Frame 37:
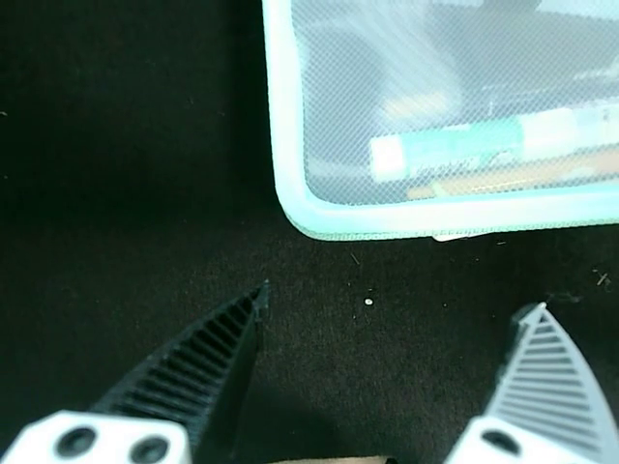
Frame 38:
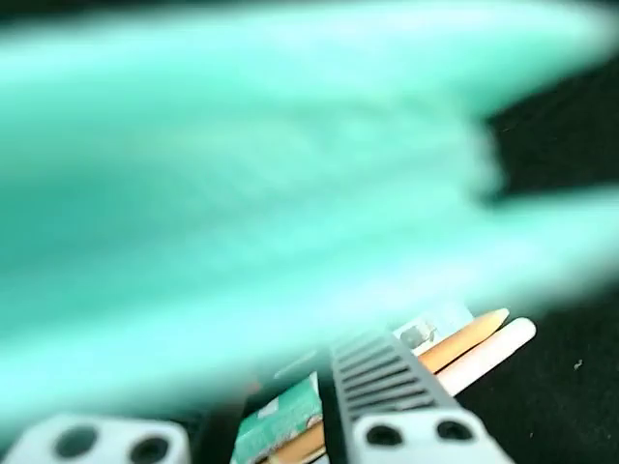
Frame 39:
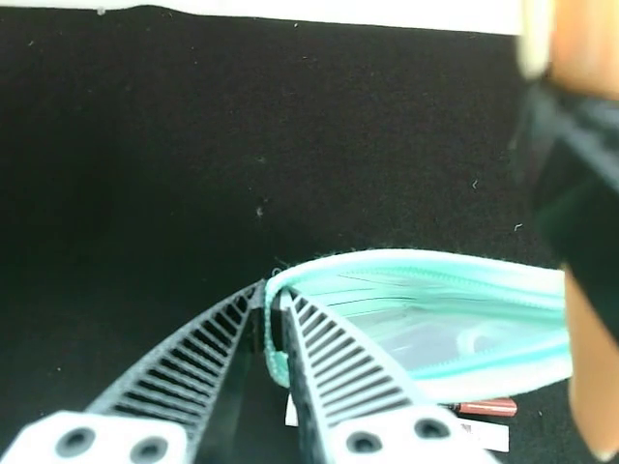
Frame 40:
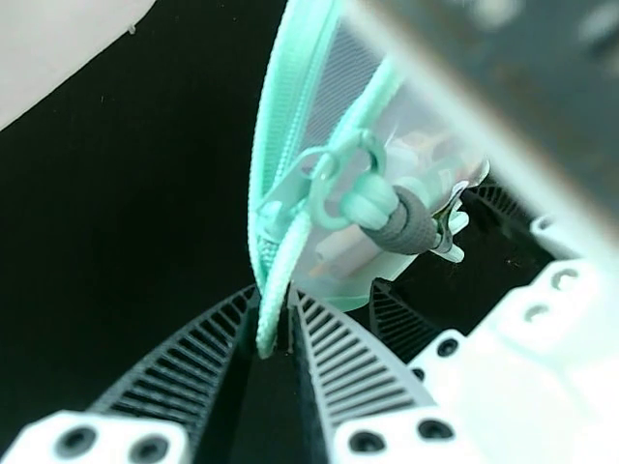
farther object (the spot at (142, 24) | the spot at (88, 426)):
The spot at (142, 24).
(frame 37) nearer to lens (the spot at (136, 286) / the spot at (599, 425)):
The spot at (599, 425).
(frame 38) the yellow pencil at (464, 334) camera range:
7.8 inches.
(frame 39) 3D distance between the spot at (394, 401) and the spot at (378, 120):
10.1 inches.
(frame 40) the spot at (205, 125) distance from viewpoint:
12.8 inches.
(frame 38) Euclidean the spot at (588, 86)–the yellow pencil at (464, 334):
5.5 inches.
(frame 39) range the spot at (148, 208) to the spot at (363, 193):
5.8 inches.
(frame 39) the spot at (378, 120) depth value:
12.5 inches.
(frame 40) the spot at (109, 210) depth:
13.7 inches.
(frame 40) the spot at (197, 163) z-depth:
12.8 inches.
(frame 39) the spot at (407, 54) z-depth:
12.9 inches.
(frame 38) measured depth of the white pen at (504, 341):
7.9 inches.
